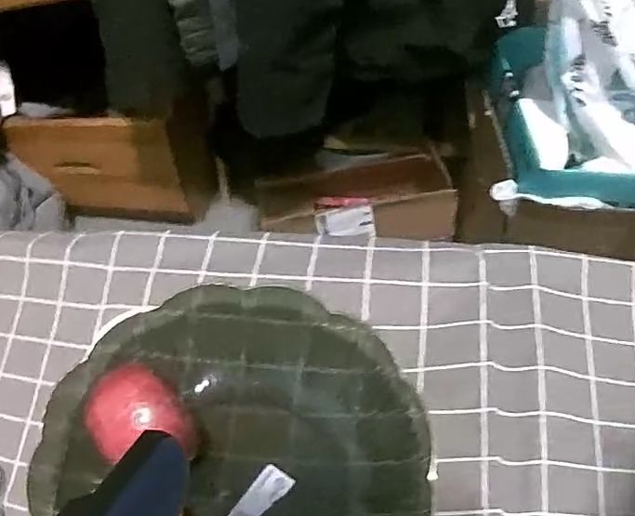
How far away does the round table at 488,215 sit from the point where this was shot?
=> Not in this picture
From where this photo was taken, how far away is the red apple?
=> 11.9 inches
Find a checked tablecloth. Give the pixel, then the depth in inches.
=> 515,310, 14.5 inches
